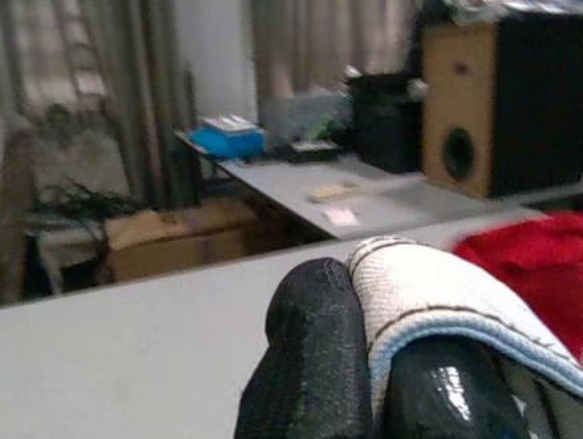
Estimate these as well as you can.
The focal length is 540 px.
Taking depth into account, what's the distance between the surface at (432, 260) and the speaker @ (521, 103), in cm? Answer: roughly 92.4 cm
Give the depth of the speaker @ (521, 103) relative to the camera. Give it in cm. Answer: That's 90.7 cm.
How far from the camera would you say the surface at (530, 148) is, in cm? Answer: Estimated at 94.0 cm.
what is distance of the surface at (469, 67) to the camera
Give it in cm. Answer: About 95.7 cm from the camera.
